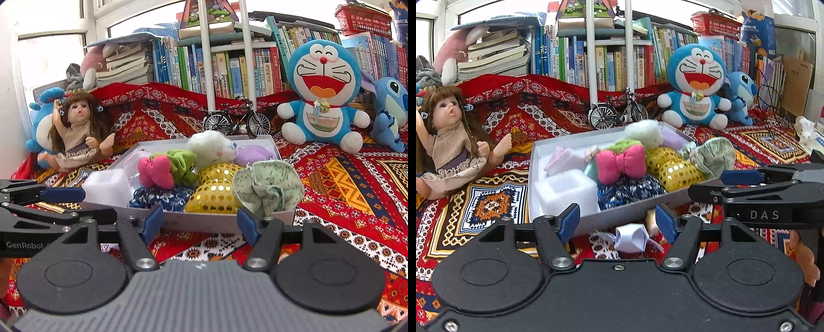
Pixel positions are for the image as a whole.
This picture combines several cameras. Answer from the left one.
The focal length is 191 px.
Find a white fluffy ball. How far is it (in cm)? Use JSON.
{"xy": [211, 148], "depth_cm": 26.7}
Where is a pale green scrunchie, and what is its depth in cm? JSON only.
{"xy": [268, 189], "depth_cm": 18.1}
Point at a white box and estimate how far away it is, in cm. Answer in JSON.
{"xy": [204, 221], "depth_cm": 19.6}
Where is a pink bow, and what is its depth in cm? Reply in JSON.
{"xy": [155, 172], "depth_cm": 22.9}
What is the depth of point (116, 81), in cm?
48.4
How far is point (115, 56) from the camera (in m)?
0.49
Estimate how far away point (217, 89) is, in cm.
50.3
